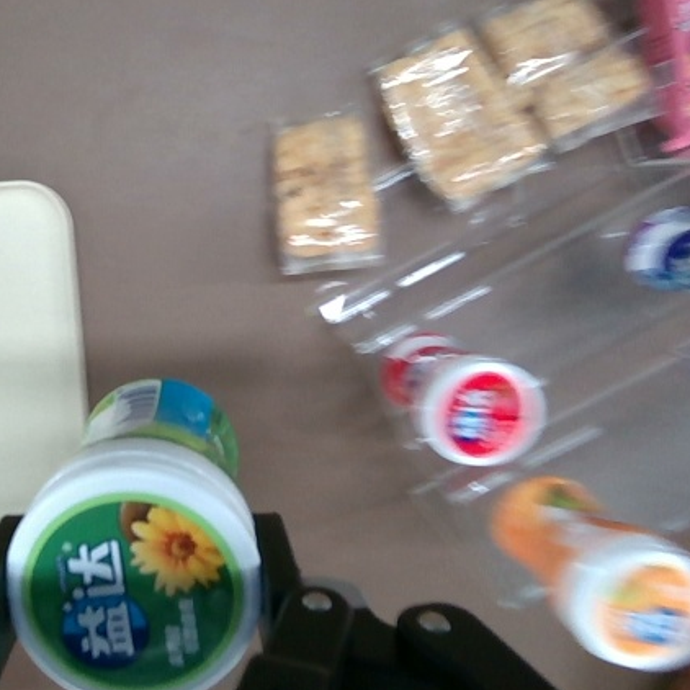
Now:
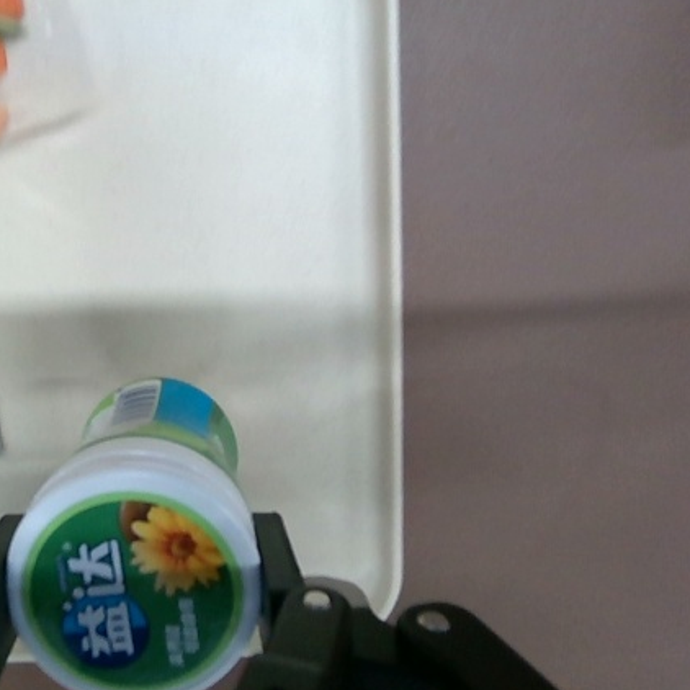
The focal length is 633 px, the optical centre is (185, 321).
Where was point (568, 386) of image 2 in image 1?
hidden
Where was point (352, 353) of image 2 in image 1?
[65, 377]
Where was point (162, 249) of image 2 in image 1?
out of view
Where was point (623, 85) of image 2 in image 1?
[179, 257]
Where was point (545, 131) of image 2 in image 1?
[146, 276]
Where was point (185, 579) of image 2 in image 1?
moved
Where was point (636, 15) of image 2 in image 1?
[181, 228]
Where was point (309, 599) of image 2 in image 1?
on the gripper
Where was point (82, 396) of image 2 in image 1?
out of view
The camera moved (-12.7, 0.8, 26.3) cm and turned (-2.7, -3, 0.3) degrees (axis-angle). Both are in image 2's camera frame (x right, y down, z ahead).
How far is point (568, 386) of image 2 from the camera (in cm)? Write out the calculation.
Same point in image 1: hidden, so can't triangulate
Depth by eye ≈ 23.0 cm
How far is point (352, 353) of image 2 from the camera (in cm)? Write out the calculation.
Same point in image 1: (65, 377)
Lens distortion: small
Without the rotation = (65, 377) rotated by (2.7, 3, -0.3) degrees = (100, 347)
Disparity in x = 100 - 352 = -252 px
Pixels from centre = 100 - 185 = -85 px
Depth = (focal length · move right - pixels from centre · move ahead) / disparity = (633 · (-12.7) - (-85) · 26.3) / (-252) = (-8039.1 - (-2235.5)) / (-252) = -5803.6 / (-252) = 23.0 cm
